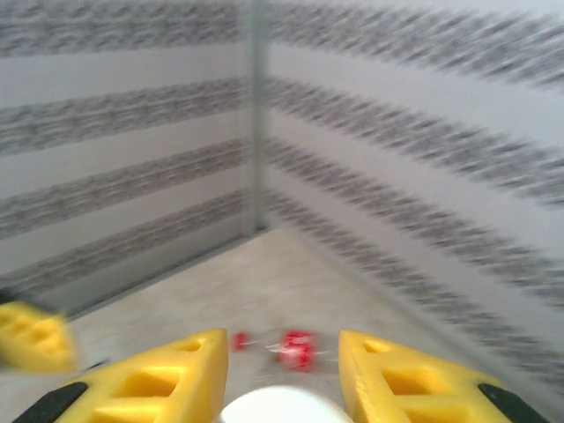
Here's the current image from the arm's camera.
* **camera depth of pixel (547, 20):** 38.1 cm.
* **larger camera distance pixel (27, 355) or pixel (263, 152):** Pixel (263, 152).
* **pixel (170, 70) distance from viewpoint:** 62.6 cm.
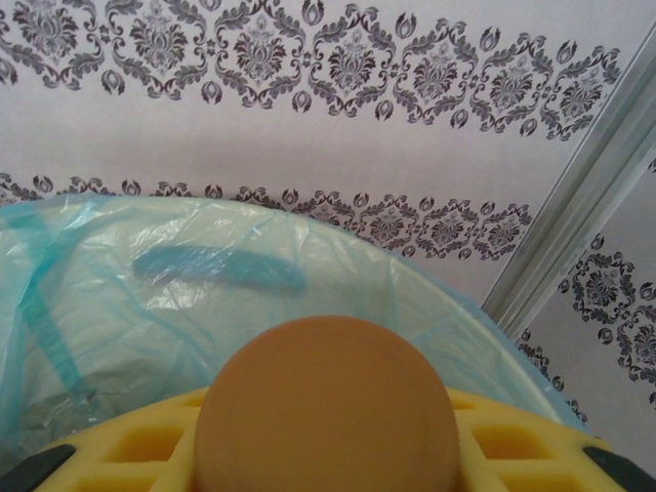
* **camera depth of pixel (87, 176):** 28.9 cm.
* **larger camera distance pixel (310, 232) or pixel (350, 78):** Pixel (350, 78).
* **pixel (497, 42) distance from viewpoint:** 26.8 cm.
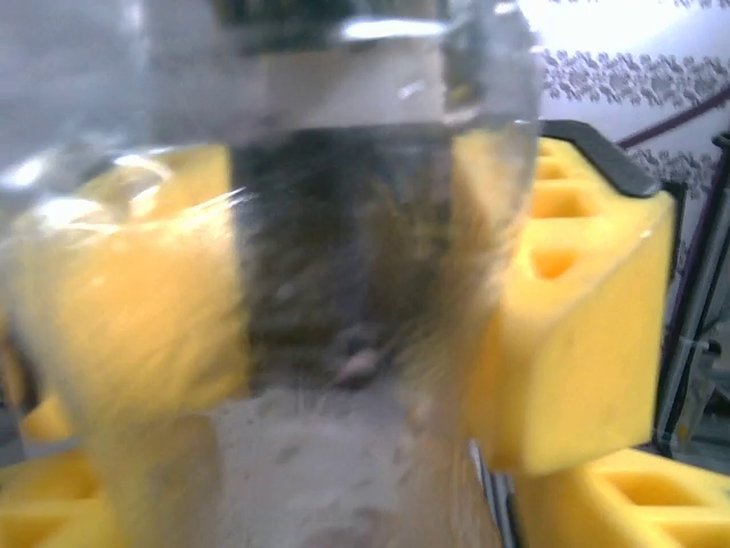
* **camera depth of pixel (691, 328):** 72.2 cm.
* **larger camera distance pixel (696, 176) or pixel (614, 234):** Pixel (696, 176).
* **pixel (672, 33) distance from viewpoint:** 64.2 cm.
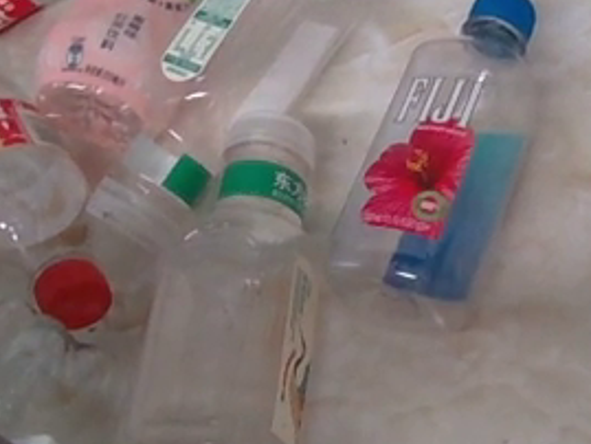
* **camera depth of pixel (306, 302):** 36.3 cm.
* **pixel (148, 242) distance from viewpoint:** 42.2 cm.
